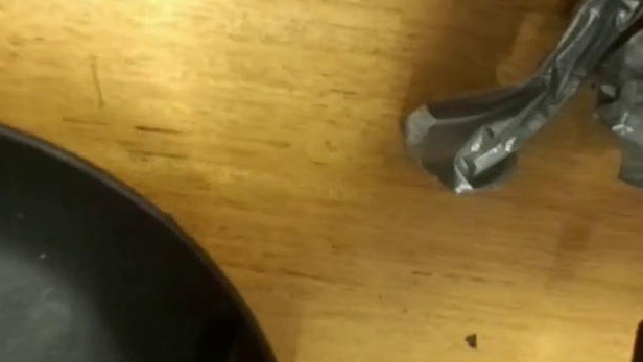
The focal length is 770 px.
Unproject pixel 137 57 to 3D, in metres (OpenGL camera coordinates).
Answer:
(-0.044, 0.029, -0.184)

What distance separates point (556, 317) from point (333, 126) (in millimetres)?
81

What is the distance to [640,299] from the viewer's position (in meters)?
0.209

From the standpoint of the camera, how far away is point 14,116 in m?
0.186

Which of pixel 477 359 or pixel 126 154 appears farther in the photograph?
pixel 477 359

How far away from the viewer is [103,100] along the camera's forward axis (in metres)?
0.186

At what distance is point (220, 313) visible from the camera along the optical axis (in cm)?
16.3

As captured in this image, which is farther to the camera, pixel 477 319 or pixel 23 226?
pixel 477 319

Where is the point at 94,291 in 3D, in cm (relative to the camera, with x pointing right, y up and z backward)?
(-5.6, -2.7, -18.6)

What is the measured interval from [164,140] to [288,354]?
0.221 ft

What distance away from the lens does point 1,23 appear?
180mm

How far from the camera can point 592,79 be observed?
0.191 metres

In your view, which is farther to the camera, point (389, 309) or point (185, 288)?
point (389, 309)

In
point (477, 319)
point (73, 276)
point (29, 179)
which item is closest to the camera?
point (29, 179)

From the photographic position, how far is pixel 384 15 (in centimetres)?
18.5

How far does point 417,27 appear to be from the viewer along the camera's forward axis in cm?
18.6

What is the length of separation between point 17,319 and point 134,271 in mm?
38

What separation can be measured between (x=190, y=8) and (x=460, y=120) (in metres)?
0.068

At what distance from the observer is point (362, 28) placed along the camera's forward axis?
0.185m

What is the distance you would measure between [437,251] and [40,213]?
100 millimetres

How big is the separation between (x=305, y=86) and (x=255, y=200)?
1.24 inches

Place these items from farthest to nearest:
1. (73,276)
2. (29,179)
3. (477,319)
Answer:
(477,319), (73,276), (29,179)

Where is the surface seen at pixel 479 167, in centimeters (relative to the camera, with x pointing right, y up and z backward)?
(3.7, 0.3, -18.1)
